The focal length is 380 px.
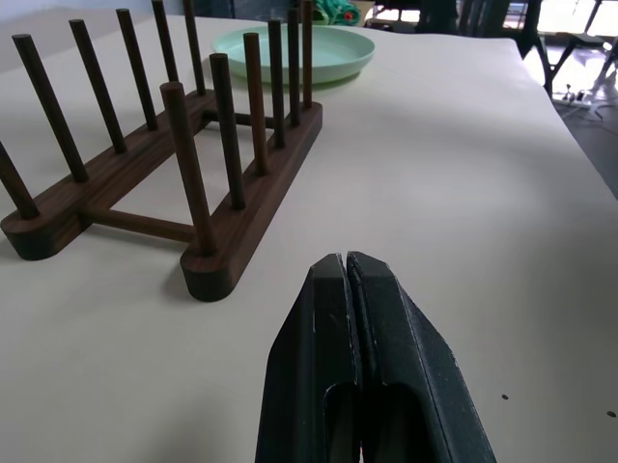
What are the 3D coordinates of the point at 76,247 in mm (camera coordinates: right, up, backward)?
(-137, -9, -224)

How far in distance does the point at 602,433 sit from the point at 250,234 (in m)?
0.17

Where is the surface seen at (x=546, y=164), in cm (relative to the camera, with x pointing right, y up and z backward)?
(18.9, 5.4, -30.1)

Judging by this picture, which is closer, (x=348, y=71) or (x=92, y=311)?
(x=92, y=311)

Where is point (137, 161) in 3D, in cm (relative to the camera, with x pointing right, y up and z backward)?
(-12.2, 5.1, -27.1)

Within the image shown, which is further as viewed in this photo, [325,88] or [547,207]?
[325,88]

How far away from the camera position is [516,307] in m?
0.19

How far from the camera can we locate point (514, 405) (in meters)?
0.15

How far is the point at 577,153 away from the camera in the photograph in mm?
316

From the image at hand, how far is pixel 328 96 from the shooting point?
0.39 m

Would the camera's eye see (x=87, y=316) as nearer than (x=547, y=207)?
Yes

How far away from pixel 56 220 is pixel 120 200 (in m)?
0.05

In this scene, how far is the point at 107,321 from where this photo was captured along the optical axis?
18.1cm

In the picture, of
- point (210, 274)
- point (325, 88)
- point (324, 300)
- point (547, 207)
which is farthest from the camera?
point (325, 88)

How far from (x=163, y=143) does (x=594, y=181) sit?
330mm

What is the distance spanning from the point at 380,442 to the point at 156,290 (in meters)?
0.16

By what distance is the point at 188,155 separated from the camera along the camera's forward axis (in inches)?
6.30

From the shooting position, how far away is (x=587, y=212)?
252mm

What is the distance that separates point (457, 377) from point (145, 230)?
0.20 metres

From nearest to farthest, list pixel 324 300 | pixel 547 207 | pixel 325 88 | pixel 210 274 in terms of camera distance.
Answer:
pixel 324 300, pixel 210 274, pixel 547 207, pixel 325 88

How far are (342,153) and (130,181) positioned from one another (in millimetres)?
160

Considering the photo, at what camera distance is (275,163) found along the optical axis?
0.26 m

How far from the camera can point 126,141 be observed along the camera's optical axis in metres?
0.28
